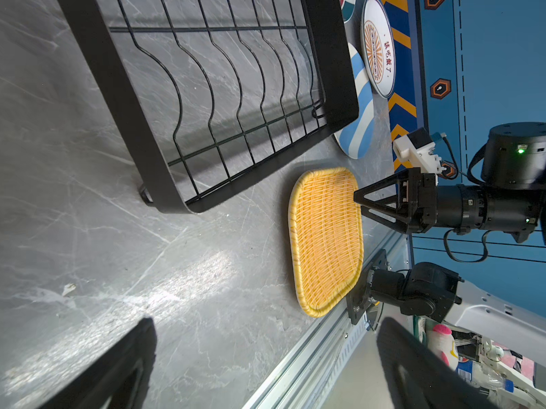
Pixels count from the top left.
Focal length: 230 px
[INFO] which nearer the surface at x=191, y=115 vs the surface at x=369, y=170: the surface at x=191, y=115
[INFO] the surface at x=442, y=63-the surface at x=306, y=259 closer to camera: the surface at x=306, y=259
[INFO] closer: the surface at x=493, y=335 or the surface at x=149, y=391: the surface at x=149, y=391
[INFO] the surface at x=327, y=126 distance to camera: 12.9 inches
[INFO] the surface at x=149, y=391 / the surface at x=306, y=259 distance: 8.4 inches
